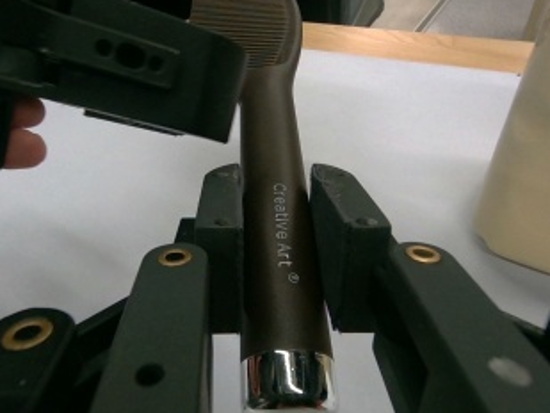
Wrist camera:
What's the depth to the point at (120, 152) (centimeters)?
It's about 28.8 cm away.
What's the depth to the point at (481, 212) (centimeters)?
It's about 18.7 cm away.
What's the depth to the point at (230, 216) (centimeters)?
It's about 7.3 cm away.
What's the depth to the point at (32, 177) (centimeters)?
It's about 27.8 cm away.
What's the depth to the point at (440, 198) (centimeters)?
It's about 22.3 cm away.
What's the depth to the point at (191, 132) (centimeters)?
It's about 8.4 cm away.
